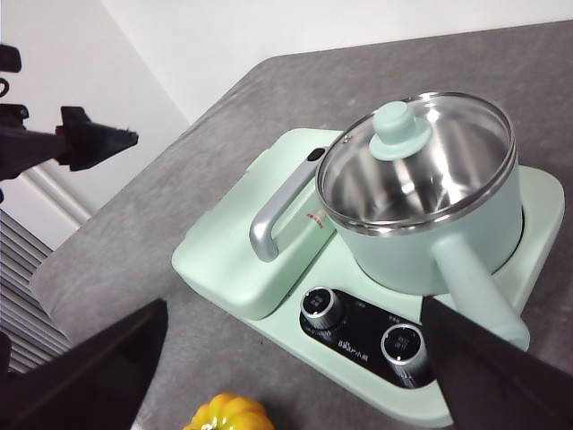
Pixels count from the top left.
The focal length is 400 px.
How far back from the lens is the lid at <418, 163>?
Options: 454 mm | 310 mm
310 mm

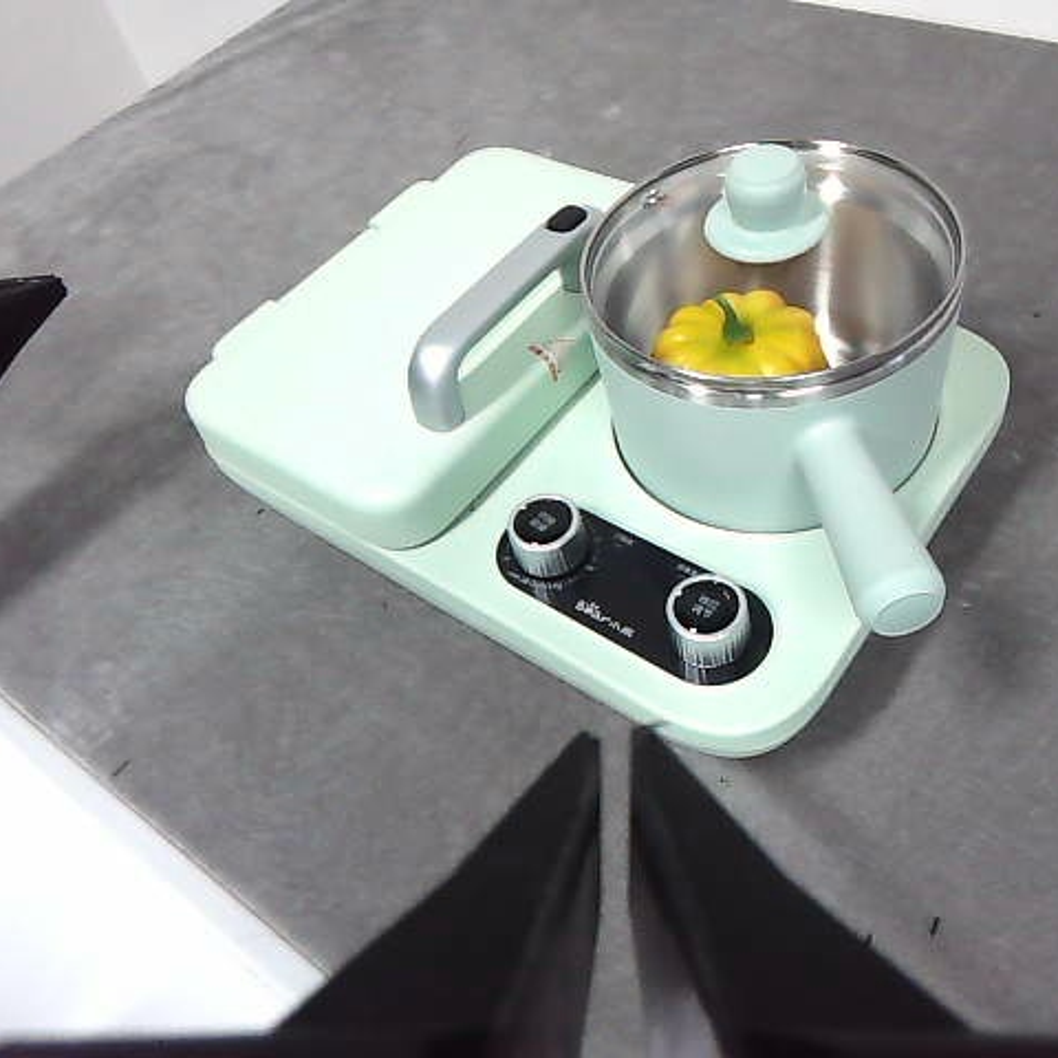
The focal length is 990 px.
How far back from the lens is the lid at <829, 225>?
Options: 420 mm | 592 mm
420 mm

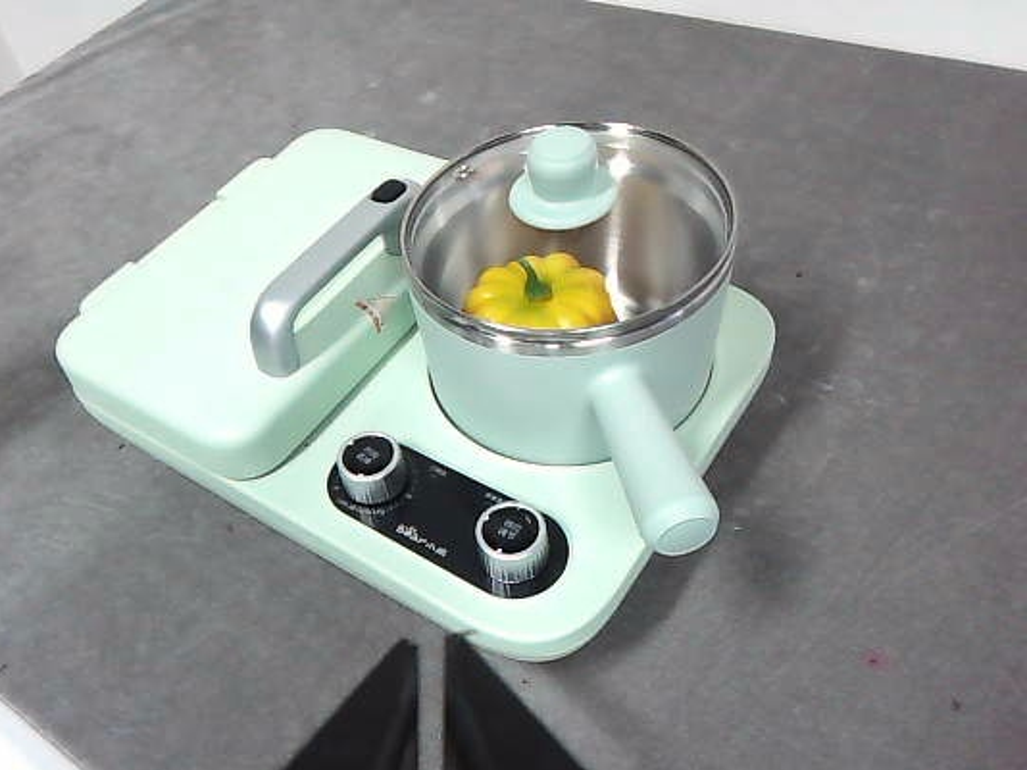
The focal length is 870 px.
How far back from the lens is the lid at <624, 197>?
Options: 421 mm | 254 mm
421 mm

